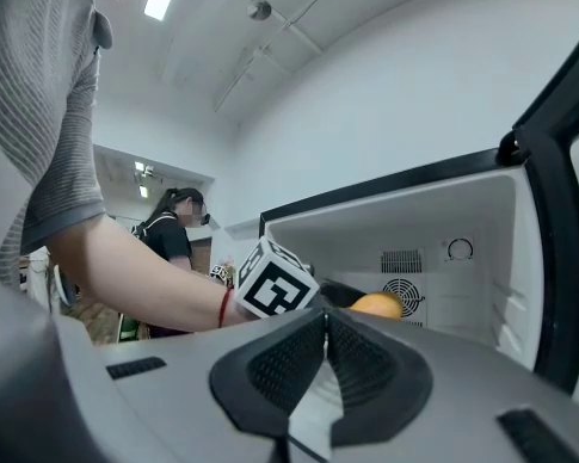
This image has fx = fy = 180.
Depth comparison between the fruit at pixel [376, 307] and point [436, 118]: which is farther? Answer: point [436, 118]
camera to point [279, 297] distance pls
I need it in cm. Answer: about 18.3 cm
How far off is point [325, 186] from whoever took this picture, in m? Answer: about 1.169 m
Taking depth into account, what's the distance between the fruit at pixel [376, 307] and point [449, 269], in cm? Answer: about 18.9 cm
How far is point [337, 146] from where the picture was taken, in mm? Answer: about 1120 mm
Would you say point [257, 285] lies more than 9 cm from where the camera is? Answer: yes
